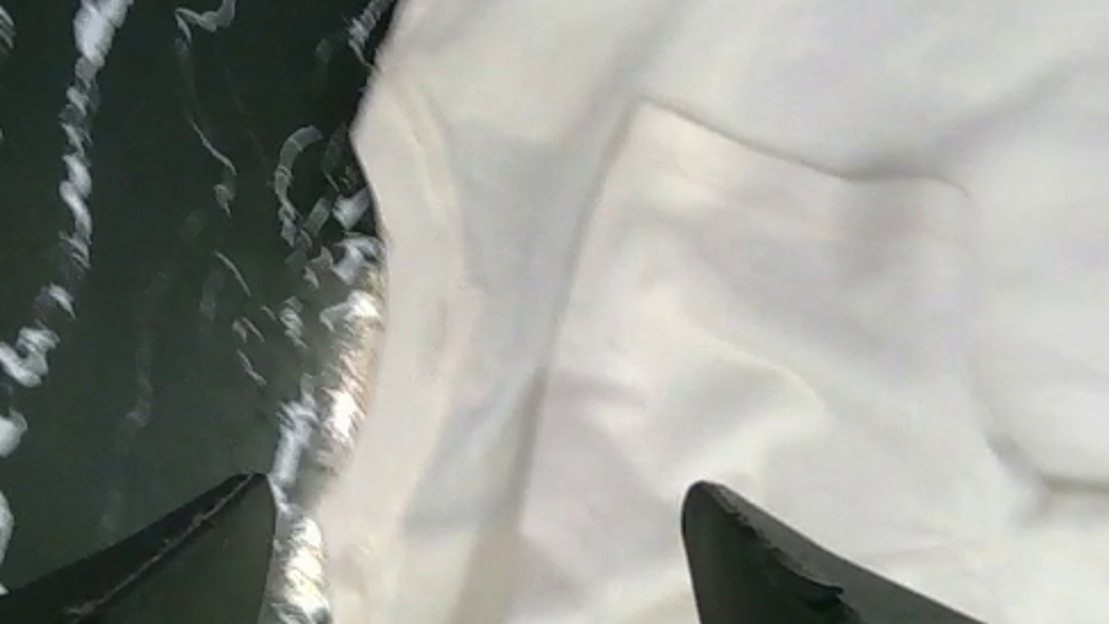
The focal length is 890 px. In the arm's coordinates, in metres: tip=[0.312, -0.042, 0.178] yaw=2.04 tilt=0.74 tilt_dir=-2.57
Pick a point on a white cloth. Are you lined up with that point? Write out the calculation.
White cloth: at (791, 158)
Where the gripper would land if lowered vertically: (523, 383)
Gap right in the image ≈ 0.089 m
Gap up in the image ≈ 0.080 m
Image right, in the arm's axes = (cos(yaw), sin(yaw)) = (cos(2.04), sin(2.04)) = (-0.452, 0.892)
Image up, in the arm's axes = (-sin(yaw), cos(yaw)) = (-0.892, -0.452)
Move = gap right * image right + gap up * image up = 0.089 * (-0.452, 0.892) + 0.080 * (-0.892, -0.452) = (-0.112, 0.043) m
Target = tip + move = (0.312, -0.042) + (-0.112, 0.043) = (0.200, 0.001) m
Length of the move = sqrt((-0.112)^2 + 0.043^2) = 0.120 m
Lined up (within 0.02 m)? 0.120 >= 0.02, so no
